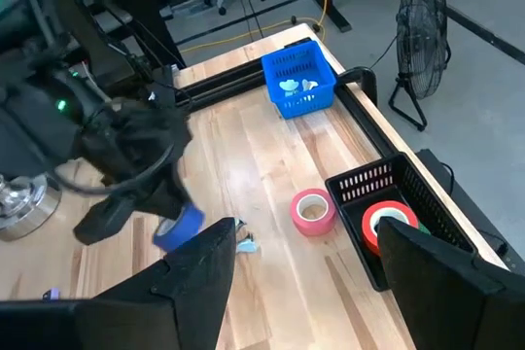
Seen from the wrist camera, the blue roll at (171, 237) sits off the gripper axis vertically, at 0.127 meters down.
The forward offset of the blue roll at (171, 237) from the gripper's fingertips along the gripper's axis is 0.196 meters.
To be level with the black slotted basket at (387, 180), the gripper must still advance 0.307 meters.
